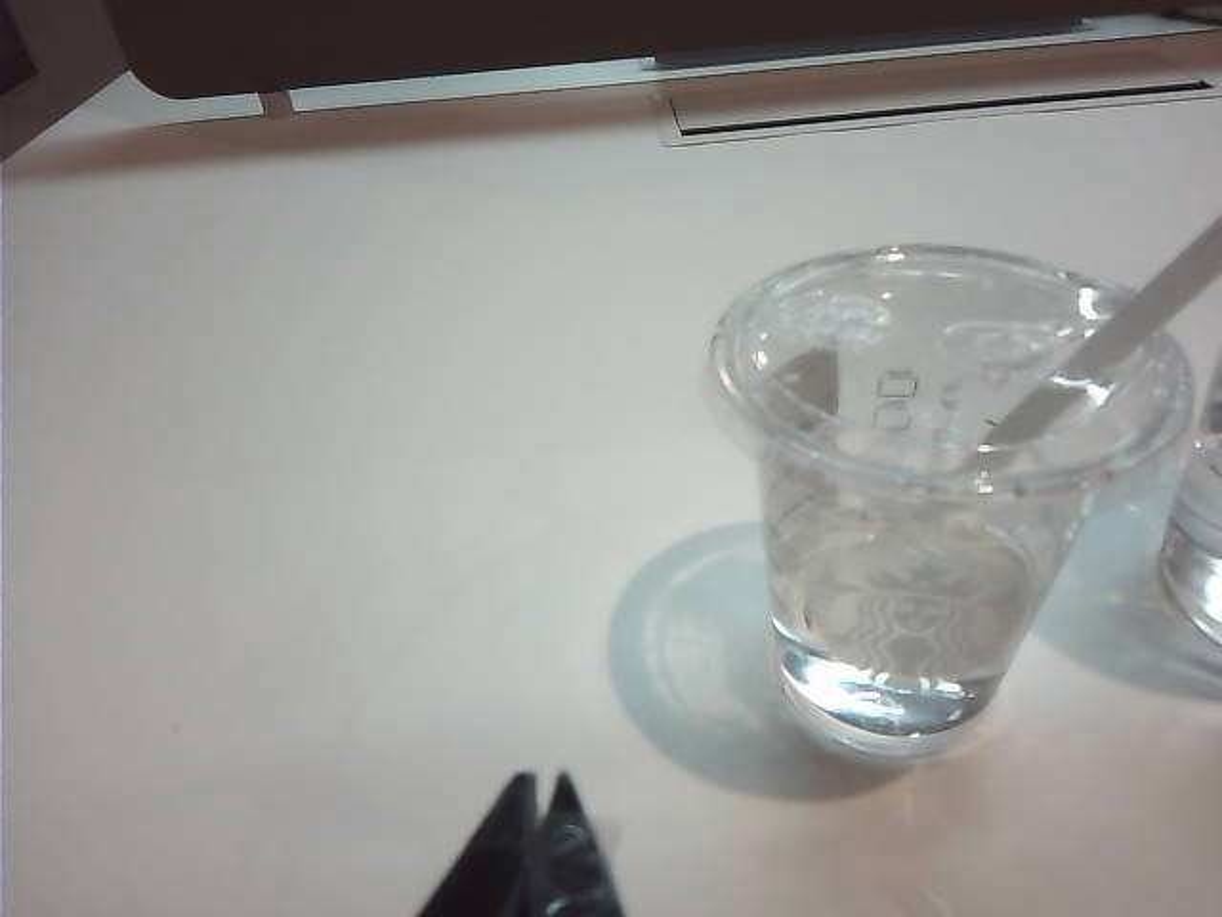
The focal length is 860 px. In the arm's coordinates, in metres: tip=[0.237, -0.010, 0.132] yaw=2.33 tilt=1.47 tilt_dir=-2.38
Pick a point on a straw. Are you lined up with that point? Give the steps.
Straw: pixel (1127, 335)
Where the gripper would land if lowered straight down: below the picture
Error right in the picture ≈ 0.104 m
Error up in the picture ≈ 0.094 m
Picture right, in the arm's axes = (cos(yaw), sin(yaw)) = (cos(2.33), sin(2.33)) = (-0.688, 0.725)
Picture up, in the arm's axes = (-sin(yaw), cos(yaw)) = (-0.725, -0.688)
Move = error right × picture right + error up × picture up = 0.104 × (-0.688, 0.725) + 0.094 × (-0.725, -0.688) = (-0.140, 0.011) m
Goal = tip + move = (0.237, -0.010) + (-0.140, 0.011) = (0.097, 0.001) m
Length of the move = √((-0.140)² + 0.011²) = 0.140 m
Lined up (within 0.02 m)? 0.140 ≥ 0.02, so no
